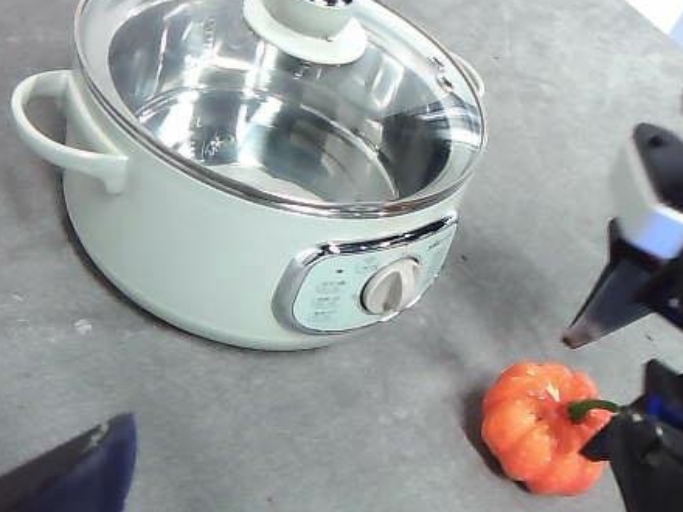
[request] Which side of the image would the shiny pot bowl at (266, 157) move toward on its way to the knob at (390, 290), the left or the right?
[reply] right
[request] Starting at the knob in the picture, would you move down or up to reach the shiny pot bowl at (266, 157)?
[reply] up
